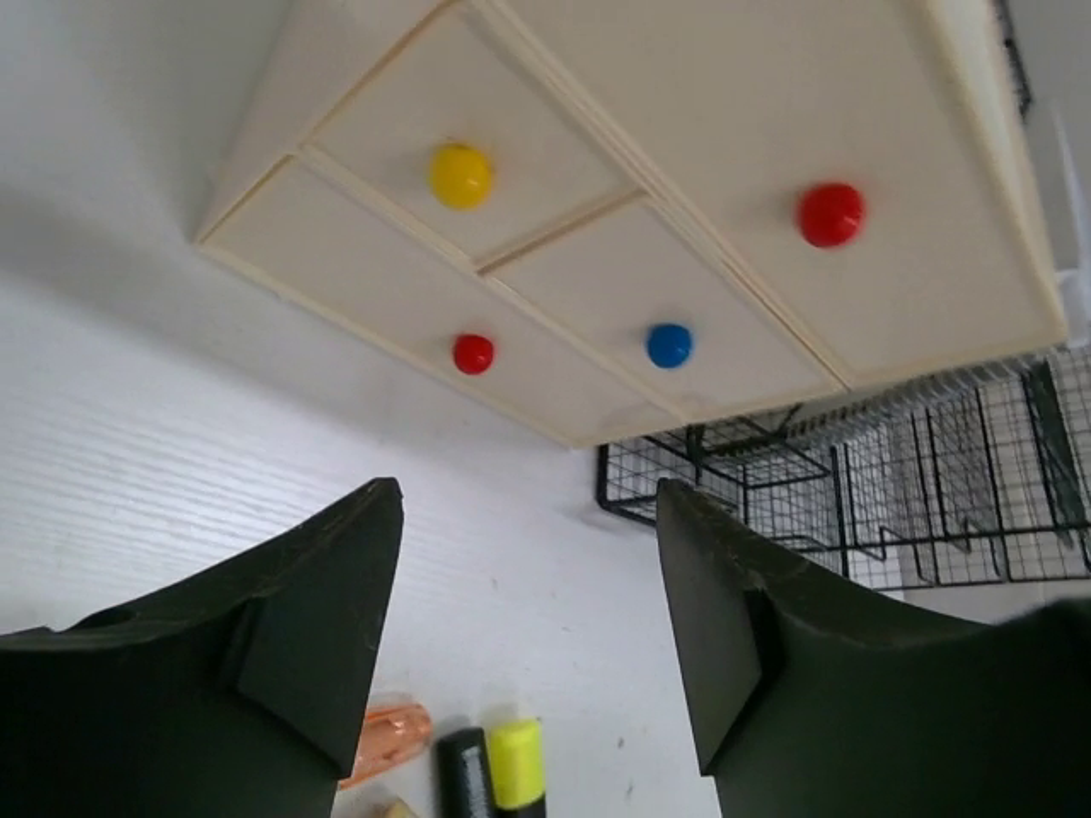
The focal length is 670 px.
Query: To narrow the gap between the yellow knob at x=461, y=174 and the red knob at x=831, y=213 by nudging only the red knob at x=831, y=213, which side of the red knob at x=831, y=213 do you touch, left or right, in the camera's view?
Result: Right
Query: On a mirror-reversed display of this view, which side of the yellow knob at x=461, y=174 would the red knob at x=831, y=213 show up on, right or left?
Result: Left
